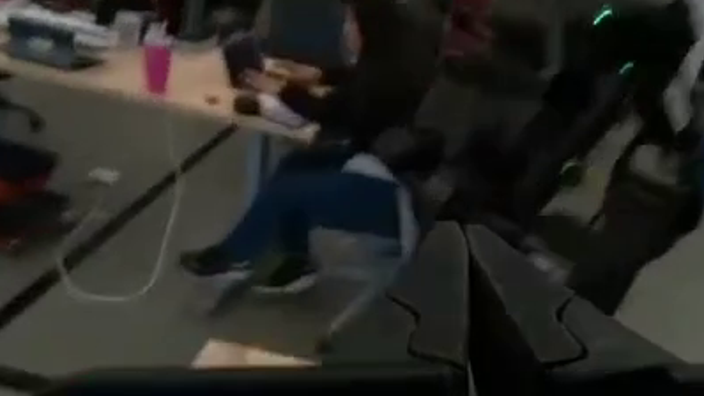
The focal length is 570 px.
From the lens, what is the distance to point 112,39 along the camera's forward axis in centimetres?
214.0

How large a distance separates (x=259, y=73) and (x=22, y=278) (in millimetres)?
1165

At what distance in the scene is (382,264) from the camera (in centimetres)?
218.9

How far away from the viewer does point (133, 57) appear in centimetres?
213.7

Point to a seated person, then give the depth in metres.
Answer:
(329,129), 1.904 metres

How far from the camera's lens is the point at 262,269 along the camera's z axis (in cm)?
238.5

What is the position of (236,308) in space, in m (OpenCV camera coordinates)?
(-0.434, 0.417, 2.271)

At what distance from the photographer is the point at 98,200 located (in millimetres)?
2831

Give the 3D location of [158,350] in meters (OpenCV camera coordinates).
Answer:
(-0.642, 0.509, 2.030)

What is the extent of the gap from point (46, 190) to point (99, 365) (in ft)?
3.283

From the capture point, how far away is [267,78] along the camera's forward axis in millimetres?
2044

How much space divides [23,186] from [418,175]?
231.3 cm

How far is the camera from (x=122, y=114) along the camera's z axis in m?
3.766

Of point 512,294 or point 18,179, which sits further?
point 18,179

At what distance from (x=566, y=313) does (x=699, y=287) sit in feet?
10.951

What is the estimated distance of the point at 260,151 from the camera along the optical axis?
7.278 feet

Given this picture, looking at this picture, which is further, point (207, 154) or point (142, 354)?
point (207, 154)

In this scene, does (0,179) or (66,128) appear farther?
(66,128)
